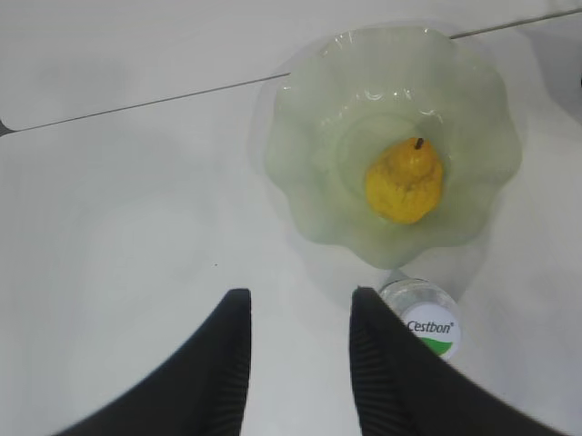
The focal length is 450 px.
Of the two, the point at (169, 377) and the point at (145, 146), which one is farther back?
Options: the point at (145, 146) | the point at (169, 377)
the point at (145, 146)
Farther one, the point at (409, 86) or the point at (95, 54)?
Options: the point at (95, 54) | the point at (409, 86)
the point at (95, 54)
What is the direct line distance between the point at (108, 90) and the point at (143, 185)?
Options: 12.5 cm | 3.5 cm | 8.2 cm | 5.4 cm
12.5 cm
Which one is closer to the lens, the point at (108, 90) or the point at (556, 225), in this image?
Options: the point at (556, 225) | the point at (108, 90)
the point at (556, 225)
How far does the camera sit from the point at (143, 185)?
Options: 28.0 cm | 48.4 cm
48.4 cm
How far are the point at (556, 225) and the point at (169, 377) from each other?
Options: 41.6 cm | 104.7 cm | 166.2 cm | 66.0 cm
41.6 cm
